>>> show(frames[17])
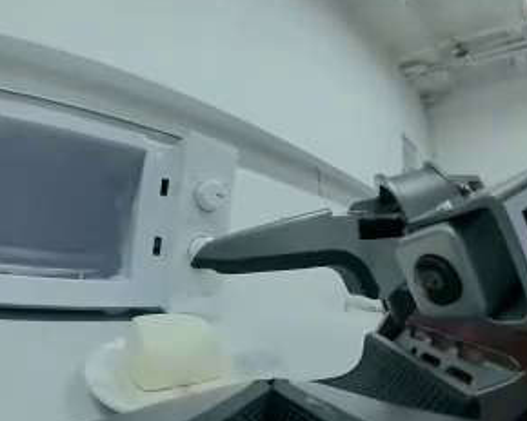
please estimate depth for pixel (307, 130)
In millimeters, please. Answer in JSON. {"result_mm": 1510}
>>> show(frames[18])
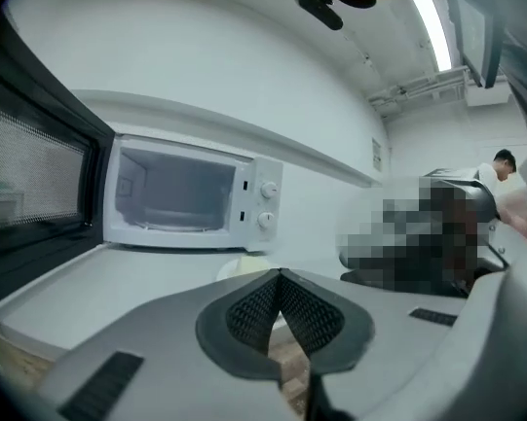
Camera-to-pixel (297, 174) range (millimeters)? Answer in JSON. {"result_mm": 1370}
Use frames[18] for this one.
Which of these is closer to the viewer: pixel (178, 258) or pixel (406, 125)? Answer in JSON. {"result": "pixel (178, 258)"}
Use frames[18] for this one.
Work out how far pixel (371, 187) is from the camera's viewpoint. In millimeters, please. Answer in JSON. {"result_mm": 2126}
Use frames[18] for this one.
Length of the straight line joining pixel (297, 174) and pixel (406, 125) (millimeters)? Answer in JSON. {"result_mm": 2861}
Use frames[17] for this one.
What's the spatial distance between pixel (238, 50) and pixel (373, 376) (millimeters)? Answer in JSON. {"result_mm": 1418}
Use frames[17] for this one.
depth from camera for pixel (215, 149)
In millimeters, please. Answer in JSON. {"result_mm": 372}
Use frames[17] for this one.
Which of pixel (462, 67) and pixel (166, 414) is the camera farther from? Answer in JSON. {"result": "pixel (462, 67)"}
